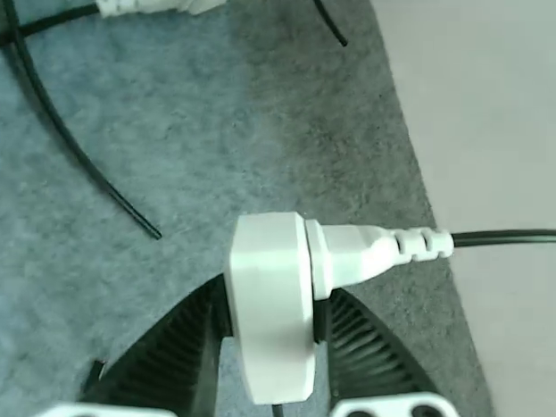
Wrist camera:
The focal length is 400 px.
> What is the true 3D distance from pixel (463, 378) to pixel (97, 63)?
As the crow flies, pixel (463, 378) to pixel (97, 63) is 395 mm.
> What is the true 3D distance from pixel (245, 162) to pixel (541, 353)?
As the crow flies, pixel (245, 162) to pixel (541, 353) is 262 mm.
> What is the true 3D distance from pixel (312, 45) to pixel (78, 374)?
As the crow flies, pixel (312, 45) to pixel (78, 374) is 215 mm.
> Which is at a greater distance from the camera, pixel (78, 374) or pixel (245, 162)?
From the camera's viewpoint, the farther of pixel (78, 374) and pixel (245, 162) is pixel (245, 162).
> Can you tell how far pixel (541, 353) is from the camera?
Pixel (541, 353) has a depth from the camera of 296 mm.
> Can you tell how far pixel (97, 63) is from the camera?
The z-distance from the camera to pixel (97, 63) is 178 mm.
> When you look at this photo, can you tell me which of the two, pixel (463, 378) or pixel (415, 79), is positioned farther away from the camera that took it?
As for pixel (463, 378) and pixel (415, 79), the farther away is pixel (463, 378).
